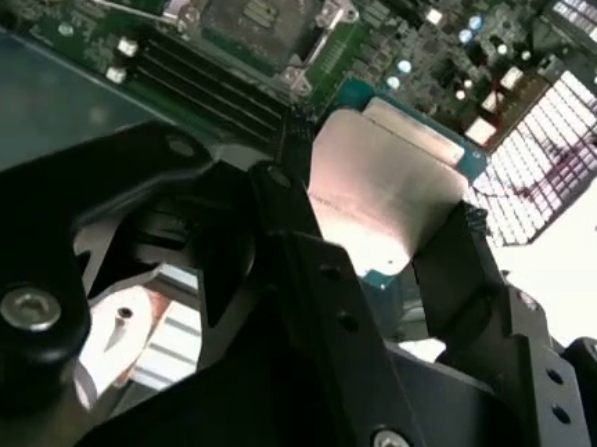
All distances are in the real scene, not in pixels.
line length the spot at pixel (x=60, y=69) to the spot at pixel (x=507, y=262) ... 30 centimetres.
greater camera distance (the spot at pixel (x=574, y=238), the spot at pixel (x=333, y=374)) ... The spot at pixel (x=574, y=238).
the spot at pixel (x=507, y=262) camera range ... 25 centimetres.
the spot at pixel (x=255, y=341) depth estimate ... 9 centimetres.
